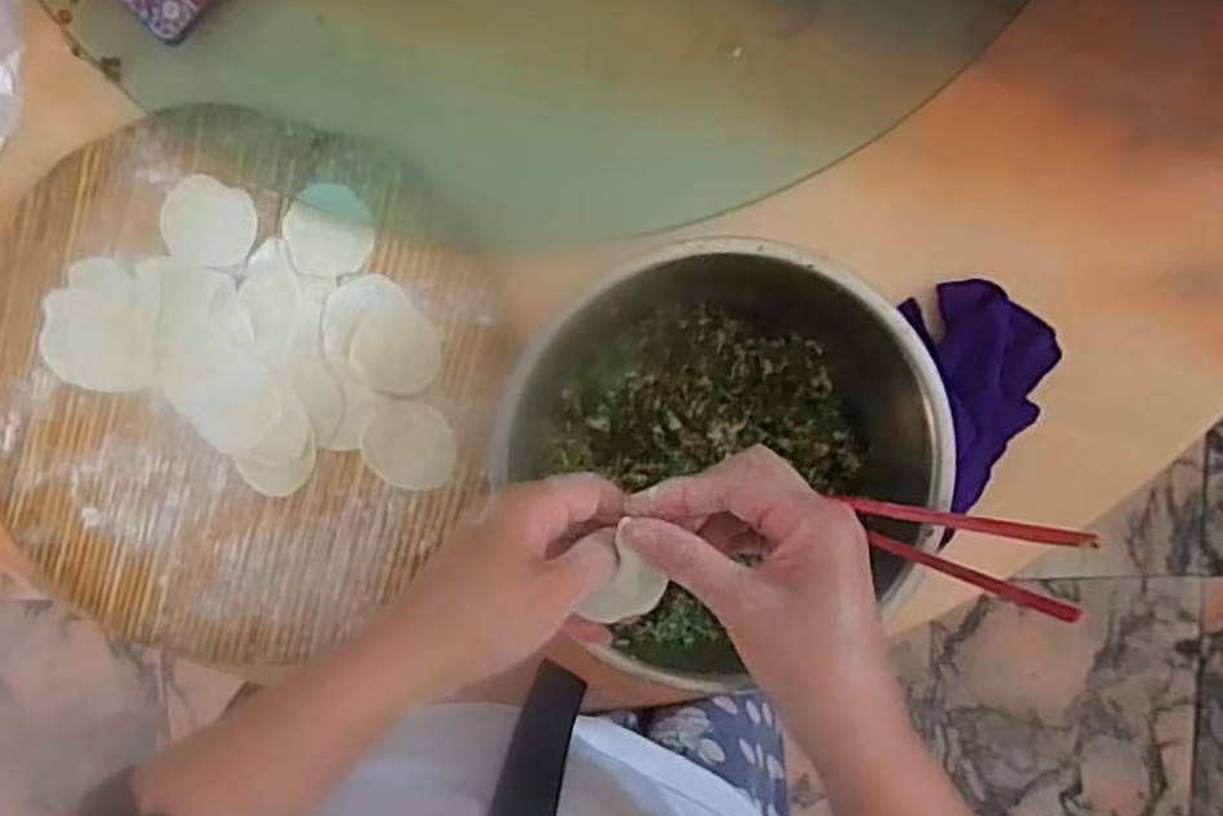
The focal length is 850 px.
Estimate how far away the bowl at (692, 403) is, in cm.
51.0
